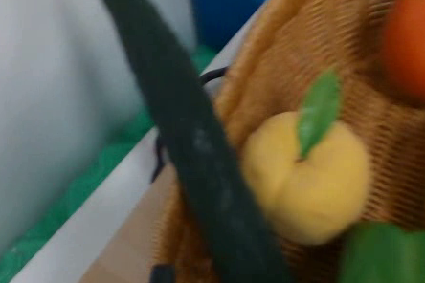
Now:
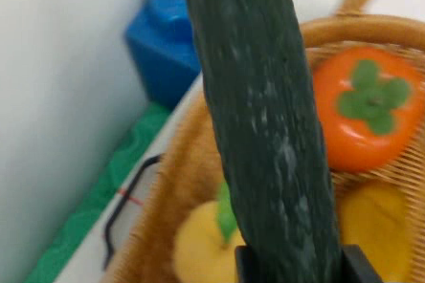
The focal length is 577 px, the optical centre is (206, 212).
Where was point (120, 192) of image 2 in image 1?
hidden
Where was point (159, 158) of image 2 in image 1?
[223, 71]
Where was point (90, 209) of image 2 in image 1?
[130, 142]
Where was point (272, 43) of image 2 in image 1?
out of view
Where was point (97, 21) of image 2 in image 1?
out of view
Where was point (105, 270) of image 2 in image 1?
[154, 182]
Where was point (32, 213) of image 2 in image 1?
[71, 132]
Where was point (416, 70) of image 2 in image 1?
out of view
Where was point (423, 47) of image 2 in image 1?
out of view
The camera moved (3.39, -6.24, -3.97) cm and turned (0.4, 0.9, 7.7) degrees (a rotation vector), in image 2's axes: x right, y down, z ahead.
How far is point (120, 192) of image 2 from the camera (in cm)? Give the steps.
In image 1: hidden, so can't triangulate
Depth ~ 50.3 cm
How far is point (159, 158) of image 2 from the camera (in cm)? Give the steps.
In image 1: (223, 71)
Lens distortion: small
With the camera's turn undone = (223, 71) rotated by (-0.4, -0.9, -7.7) degrees = (195, 75)
Disparity in y = 75 - 158 = -83 px
Pixels from centre = 75 - 212 = -137 px
Depth = (focal length * move down - pixels from centre * move ahead) / disparity = (577 * (-6.24) - (-137) * (-3.97)) / (-83) = (-3600.48 - 543.89) / (-83) = -4144.37 / (-83) = 49.9 cm
